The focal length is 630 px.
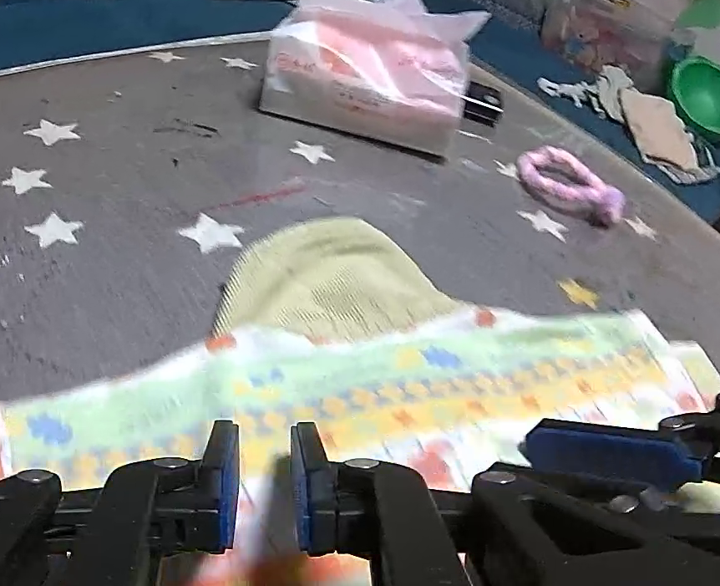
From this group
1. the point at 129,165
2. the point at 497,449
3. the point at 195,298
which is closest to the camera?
the point at 497,449

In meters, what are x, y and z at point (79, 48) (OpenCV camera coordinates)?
(-0.566, -0.511, 1.123)

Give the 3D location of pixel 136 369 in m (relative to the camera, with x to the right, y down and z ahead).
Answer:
(-0.079, 0.027, 0.210)

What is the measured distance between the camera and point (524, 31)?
5.777ft

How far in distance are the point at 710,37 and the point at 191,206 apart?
1.787 metres

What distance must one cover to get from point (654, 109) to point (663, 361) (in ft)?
4.373

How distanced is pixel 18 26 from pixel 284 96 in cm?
115.0

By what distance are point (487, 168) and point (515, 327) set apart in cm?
17.2

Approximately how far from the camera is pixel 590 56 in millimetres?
1597

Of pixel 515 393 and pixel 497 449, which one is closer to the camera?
pixel 497 449

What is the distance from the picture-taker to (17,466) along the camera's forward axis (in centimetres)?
15.1

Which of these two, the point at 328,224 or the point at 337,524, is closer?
the point at 337,524

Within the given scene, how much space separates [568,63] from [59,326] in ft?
5.667

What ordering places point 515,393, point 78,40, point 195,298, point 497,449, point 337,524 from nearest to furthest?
1. point 337,524
2. point 497,449
3. point 515,393
4. point 195,298
5. point 78,40

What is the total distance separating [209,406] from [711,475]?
0.156 meters

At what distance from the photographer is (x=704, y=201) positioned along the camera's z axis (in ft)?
4.105

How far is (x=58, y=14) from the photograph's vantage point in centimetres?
122.6

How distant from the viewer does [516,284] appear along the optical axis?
30.4cm

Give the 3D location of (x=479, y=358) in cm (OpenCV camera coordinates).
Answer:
(4.5, 2.4, 23.1)

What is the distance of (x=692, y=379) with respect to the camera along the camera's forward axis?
0.838ft

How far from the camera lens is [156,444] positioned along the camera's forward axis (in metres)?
0.169

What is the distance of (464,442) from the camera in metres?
0.189

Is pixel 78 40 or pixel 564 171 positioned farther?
pixel 78 40
